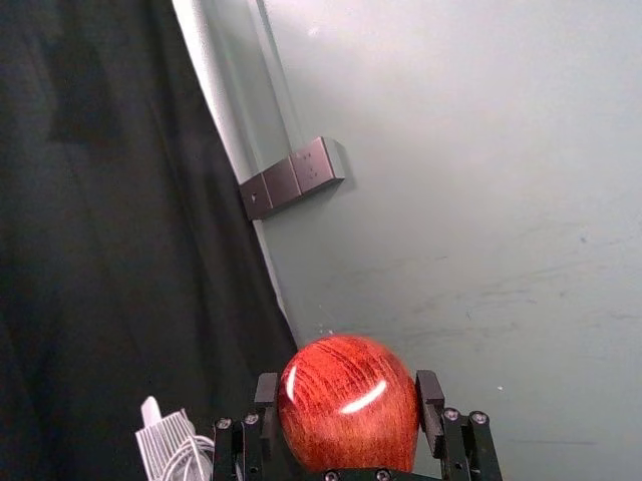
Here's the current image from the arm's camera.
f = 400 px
nearest to cam (the point at x=358, y=104|the point at x=193, y=249):
the point at x=358, y=104
the point at x=358, y=104 → the point at x=127, y=417 length:
738 millimeters
camera depth of the point at x=393, y=312:
760 millimeters
the point at x=41, y=306 depth:
699 millimeters
3D distance between the point at x=193, y=249 and the point at x=462, y=26:
673 millimeters
sensor-to-point at x=101, y=270 distance:
768 millimeters
lens-to-point at x=462, y=26 distance:
611 millimeters
the point at x=127, y=417 depth estimate:
746 millimeters
